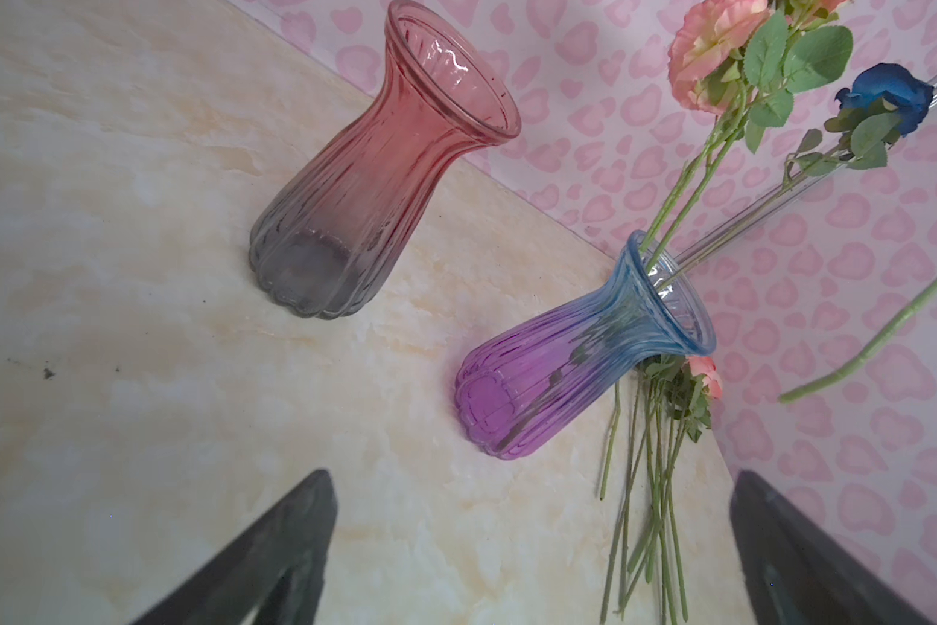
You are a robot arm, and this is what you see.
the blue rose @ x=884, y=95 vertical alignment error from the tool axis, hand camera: 2.0 inches up
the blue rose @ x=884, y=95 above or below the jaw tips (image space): above
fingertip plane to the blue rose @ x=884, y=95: 12.3 inches
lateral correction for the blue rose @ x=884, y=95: right
